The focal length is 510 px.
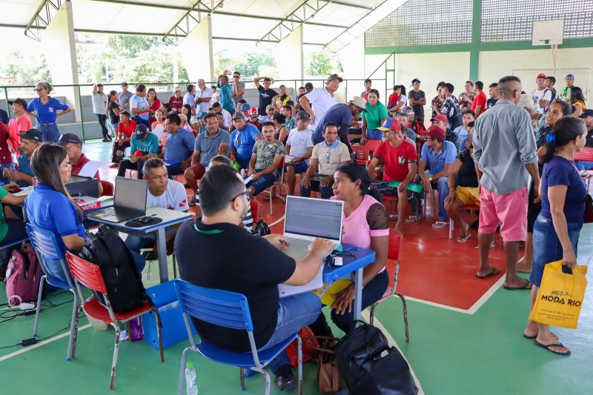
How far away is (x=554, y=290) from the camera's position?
2967 mm

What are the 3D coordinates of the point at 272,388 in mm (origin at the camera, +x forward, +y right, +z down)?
(2865, -136, 1077)

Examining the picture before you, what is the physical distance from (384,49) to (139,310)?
2034 cm

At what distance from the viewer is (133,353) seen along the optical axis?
3.29 m

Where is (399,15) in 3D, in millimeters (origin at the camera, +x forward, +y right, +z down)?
(20812, 4200, -7429)

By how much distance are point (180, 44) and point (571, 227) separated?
17074 millimetres

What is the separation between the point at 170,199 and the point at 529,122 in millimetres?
2880

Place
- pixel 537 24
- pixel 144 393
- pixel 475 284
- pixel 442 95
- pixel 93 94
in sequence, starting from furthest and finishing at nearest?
pixel 537 24 → pixel 93 94 → pixel 442 95 → pixel 475 284 → pixel 144 393

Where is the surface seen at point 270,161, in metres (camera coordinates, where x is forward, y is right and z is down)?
(6.55, -0.34, -0.46)

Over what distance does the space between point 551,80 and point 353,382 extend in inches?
402

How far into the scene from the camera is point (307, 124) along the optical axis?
6.96 meters

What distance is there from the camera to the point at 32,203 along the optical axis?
333 centimetres

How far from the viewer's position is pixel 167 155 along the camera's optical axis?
7.27m

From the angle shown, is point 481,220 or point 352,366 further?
point 481,220

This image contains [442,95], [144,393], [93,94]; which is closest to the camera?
[144,393]

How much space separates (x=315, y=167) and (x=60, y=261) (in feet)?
11.4

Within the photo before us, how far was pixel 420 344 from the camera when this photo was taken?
10.8ft

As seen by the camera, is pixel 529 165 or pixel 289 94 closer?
pixel 529 165

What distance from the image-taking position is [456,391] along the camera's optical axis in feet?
9.09

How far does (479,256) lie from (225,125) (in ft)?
21.8

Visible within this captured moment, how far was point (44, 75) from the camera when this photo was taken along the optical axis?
2358cm

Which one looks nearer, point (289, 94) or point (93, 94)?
point (93, 94)

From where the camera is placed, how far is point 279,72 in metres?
21.3
